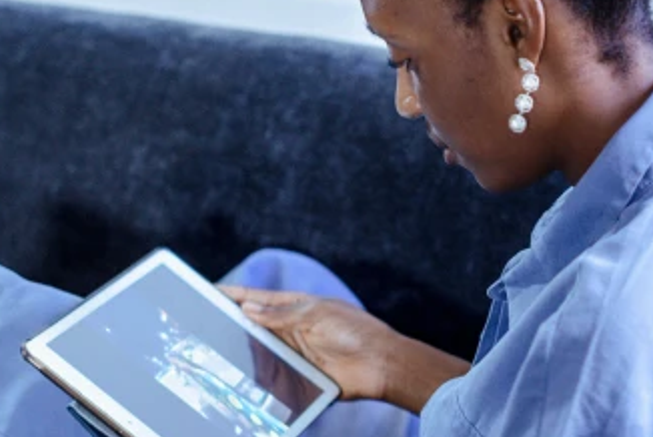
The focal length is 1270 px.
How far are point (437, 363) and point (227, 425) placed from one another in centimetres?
22

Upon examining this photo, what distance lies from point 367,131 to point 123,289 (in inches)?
13.4

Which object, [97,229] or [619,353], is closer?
[619,353]

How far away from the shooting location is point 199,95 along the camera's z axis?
53.5 inches

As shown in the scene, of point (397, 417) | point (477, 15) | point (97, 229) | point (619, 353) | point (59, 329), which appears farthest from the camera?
point (97, 229)

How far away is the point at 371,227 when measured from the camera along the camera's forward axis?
130 centimetres

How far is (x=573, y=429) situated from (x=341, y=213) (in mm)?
683

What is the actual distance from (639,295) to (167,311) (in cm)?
52

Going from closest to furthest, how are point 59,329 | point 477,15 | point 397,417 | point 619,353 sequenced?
1. point 619,353
2. point 477,15
3. point 59,329
4. point 397,417

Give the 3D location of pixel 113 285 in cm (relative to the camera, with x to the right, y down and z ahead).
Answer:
(-17, 6, 107)

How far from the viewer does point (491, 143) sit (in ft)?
2.84

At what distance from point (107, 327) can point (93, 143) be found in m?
0.42

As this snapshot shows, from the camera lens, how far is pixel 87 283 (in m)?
1.43

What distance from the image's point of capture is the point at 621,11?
82 cm

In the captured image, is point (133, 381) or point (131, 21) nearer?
point (133, 381)

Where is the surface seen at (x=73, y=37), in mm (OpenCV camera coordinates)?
(-267, -192, 1416)

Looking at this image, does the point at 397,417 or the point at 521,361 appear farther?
the point at 397,417

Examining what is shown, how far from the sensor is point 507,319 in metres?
0.92

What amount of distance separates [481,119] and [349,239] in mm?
470

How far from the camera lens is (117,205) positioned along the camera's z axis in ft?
4.57

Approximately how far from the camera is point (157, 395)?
3.24ft

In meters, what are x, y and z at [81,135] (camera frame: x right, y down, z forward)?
(-0.26, -0.09, 1.40)

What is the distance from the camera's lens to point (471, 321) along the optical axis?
127cm
